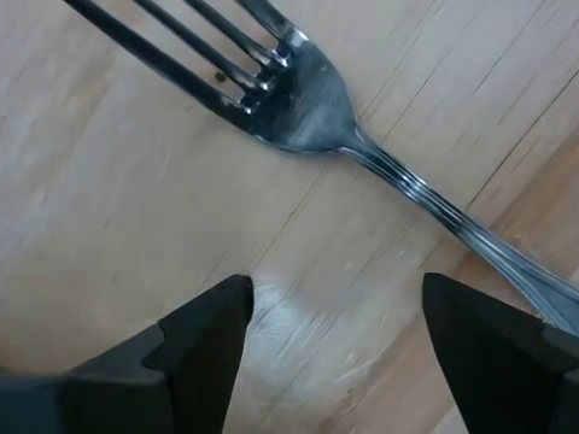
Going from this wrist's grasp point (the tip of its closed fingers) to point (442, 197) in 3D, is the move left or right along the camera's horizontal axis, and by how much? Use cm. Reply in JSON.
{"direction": "right", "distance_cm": 2.3}

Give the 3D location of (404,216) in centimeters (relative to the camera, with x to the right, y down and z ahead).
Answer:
(2.9, 0.0, 9.7)

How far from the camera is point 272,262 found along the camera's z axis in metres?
0.099

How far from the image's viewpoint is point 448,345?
8.8 cm

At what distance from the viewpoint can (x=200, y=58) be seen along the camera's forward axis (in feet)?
0.287

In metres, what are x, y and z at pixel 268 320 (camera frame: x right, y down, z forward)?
(-0.006, 0.027, 0.103)

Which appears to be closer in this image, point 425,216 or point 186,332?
point 186,332

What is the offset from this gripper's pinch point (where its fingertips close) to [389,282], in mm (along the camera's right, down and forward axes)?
(12, -3, -8)

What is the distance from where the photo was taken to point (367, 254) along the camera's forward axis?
0.099 meters

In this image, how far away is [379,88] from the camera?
0.089 meters

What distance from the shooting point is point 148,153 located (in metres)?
0.092

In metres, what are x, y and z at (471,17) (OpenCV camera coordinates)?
(0.041, -0.045, 0.086)

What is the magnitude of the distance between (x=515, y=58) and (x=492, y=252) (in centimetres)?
4.7

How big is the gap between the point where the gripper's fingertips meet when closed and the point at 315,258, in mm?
16

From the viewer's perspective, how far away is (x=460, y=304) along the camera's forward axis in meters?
0.082

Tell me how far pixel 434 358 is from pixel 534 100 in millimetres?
71

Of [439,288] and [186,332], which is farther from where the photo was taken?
[439,288]

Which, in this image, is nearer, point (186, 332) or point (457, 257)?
point (186, 332)

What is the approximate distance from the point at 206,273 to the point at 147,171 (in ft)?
0.094

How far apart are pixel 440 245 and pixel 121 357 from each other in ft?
0.251

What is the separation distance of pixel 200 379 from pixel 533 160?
9.1cm

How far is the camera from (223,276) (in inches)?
3.92

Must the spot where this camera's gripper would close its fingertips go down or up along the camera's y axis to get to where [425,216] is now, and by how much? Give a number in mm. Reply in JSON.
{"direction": "up", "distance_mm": 20}

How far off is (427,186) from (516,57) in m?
0.036

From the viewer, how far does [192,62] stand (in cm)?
8.8
